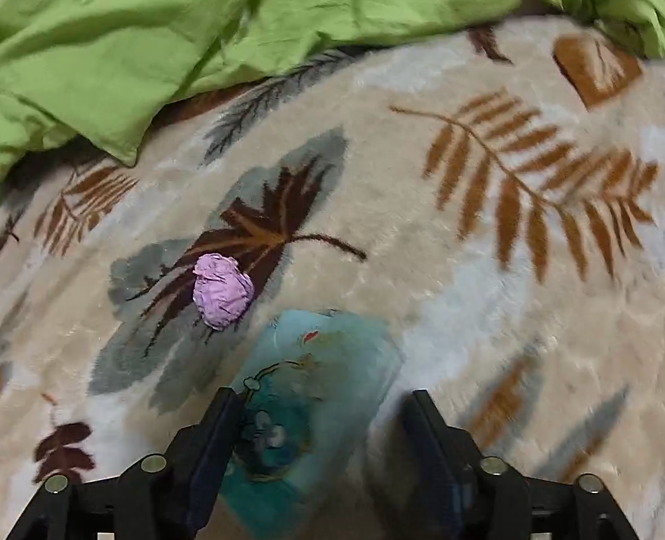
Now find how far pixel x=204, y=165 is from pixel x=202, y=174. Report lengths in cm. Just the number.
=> 1.0
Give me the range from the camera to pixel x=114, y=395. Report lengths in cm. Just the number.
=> 14.4
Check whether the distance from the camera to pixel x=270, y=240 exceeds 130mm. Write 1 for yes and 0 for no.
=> 1
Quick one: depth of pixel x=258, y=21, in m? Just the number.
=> 0.260
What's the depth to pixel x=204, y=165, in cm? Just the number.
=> 22.6
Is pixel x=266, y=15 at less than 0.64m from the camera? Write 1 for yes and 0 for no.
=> 1
